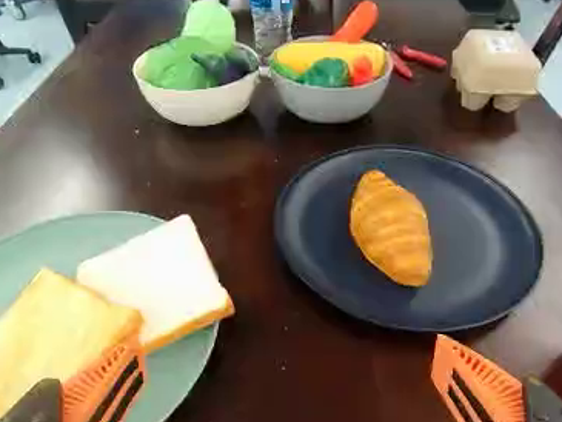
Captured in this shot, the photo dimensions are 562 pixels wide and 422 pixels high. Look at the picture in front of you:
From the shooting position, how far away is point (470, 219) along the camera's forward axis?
385 millimetres

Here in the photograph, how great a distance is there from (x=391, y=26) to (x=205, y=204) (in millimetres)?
618

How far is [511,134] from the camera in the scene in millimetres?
513

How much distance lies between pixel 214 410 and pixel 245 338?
6.2 centimetres

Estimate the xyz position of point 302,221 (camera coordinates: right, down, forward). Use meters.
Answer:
(0.022, 0.012, 0.380)

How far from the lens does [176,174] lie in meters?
0.461

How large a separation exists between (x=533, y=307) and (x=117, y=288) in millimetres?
355

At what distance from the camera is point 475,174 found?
423 millimetres

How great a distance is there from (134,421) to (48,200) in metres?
0.300

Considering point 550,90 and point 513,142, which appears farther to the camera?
point 550,90

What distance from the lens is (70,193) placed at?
0.440 m

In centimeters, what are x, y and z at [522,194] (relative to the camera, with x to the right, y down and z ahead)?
(27.5, -1.8, 41.9)

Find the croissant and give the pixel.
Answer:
(394, 227)

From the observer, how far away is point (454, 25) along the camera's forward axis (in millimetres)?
826

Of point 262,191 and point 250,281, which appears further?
point 262,191

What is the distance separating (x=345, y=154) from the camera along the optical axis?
0.456 meters

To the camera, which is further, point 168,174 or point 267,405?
point 168,174

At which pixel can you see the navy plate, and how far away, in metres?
[481,261], 0.341 metres

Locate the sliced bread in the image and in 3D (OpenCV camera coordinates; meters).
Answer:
(151, 276), at (-0.106, 0.054, 0.299)

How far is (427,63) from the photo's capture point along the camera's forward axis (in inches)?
26.68
